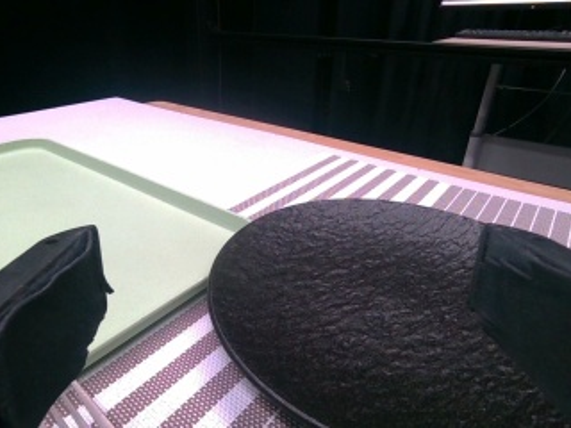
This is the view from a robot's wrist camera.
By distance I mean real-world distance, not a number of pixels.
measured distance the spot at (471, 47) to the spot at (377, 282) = 110.9 cm
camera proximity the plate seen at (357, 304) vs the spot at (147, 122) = the plate seen at (357, 304)
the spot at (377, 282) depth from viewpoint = 23.9 cm
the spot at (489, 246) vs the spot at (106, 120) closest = the spot at (489, 246)
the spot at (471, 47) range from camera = 111.5 cm
